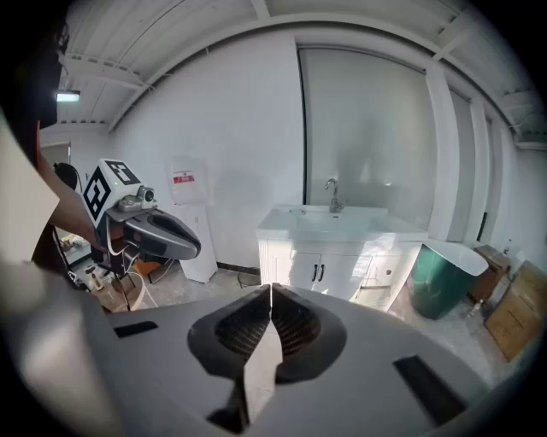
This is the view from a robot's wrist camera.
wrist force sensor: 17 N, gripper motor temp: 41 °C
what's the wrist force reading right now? 17 N
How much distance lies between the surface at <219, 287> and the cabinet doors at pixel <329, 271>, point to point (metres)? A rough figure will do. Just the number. 1.10
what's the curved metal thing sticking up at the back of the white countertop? It's a faucet.
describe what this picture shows A fisheye wrist view of a white-walled room with a sink vanity, a green tub-like container and cardboard boxes to the right, and a second handheld gripper device with black-and-white markers on the left.
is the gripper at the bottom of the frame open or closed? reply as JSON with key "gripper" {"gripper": "closed"}
